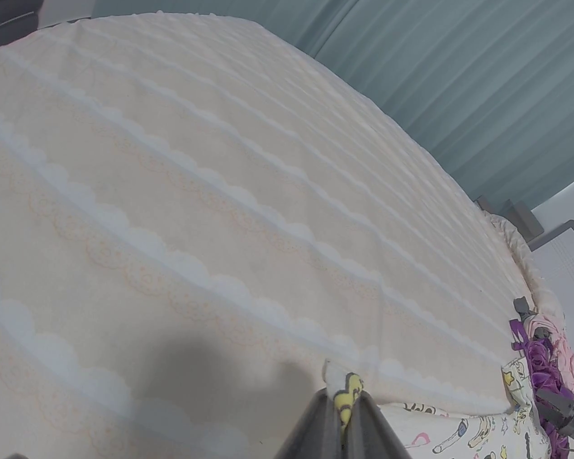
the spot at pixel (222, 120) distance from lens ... 25.5cm.
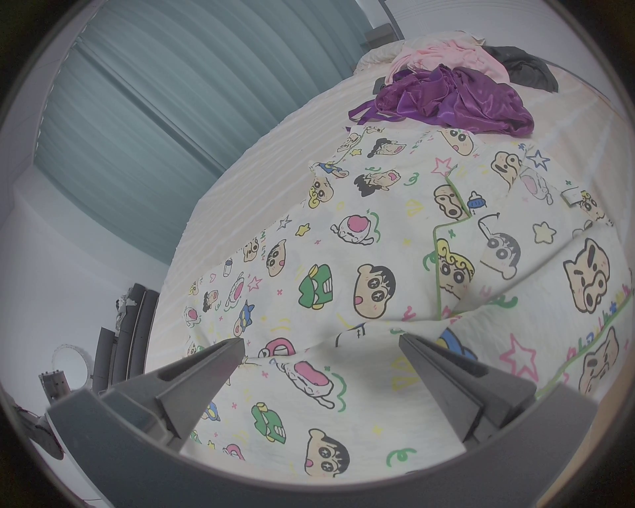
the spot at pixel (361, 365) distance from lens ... 10.5cm.
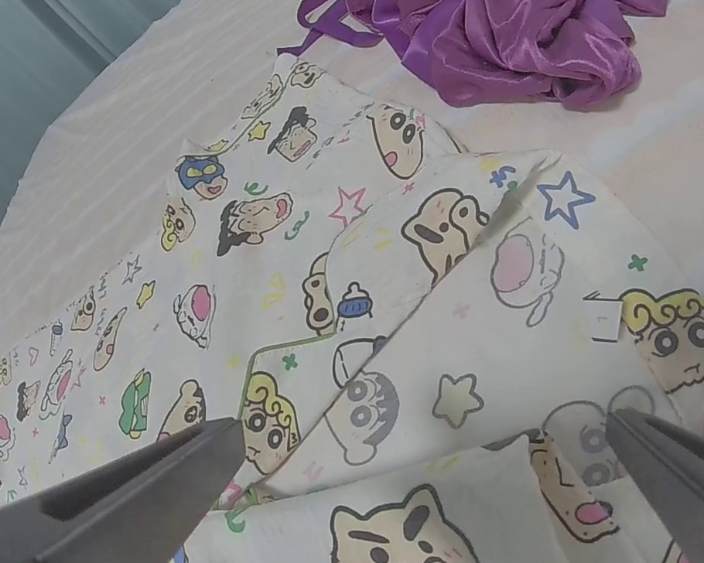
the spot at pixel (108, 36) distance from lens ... 121.6cm.
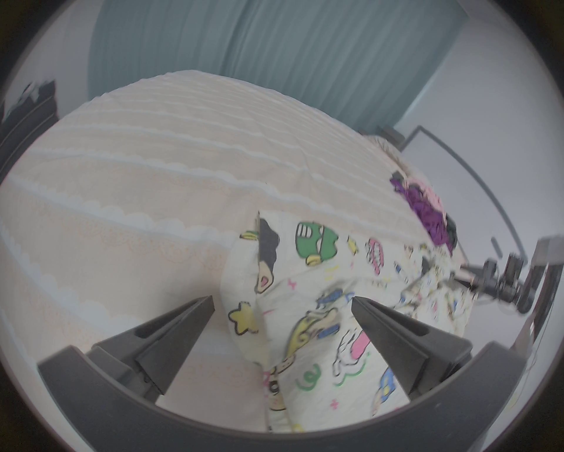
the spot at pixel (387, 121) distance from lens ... 129.2cm.
